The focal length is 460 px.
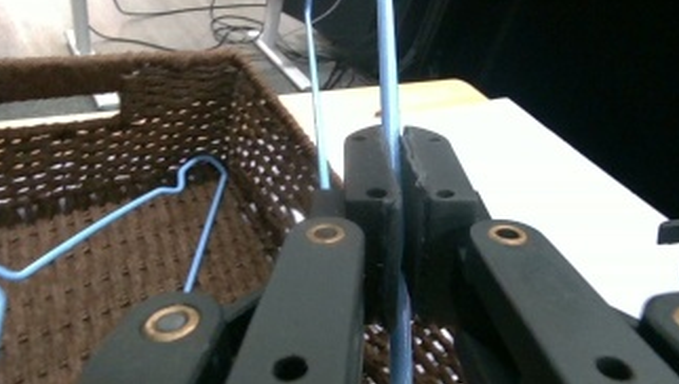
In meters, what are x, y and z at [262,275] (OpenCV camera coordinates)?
(-0.059, 0.064, 0.354)

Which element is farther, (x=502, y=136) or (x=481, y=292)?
(x=502, y=136)

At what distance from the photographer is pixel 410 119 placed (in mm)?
630

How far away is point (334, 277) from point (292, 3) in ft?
7.28

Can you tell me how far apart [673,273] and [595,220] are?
10.3 centimetres

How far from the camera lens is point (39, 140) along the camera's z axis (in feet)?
1.05

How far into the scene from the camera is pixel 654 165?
1.11m

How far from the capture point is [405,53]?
1.74m

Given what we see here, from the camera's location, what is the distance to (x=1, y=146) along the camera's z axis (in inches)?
12.11

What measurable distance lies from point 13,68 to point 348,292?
1.001 ft

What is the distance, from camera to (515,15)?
1.36 meters

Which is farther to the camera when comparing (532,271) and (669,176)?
(669,176)

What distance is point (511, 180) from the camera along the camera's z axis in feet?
1.89

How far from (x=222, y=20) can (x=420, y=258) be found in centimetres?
230.8

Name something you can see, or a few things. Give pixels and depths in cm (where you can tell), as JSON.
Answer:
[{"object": "brown basket", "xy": [72, 152], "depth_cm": 34.2}, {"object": "hanger", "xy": [391, 81]}]

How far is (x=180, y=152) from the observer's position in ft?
1.32

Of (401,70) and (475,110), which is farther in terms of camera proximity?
(401,70)

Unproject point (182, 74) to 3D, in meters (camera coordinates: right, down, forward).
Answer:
(-0.117, -0.088, 0.350)
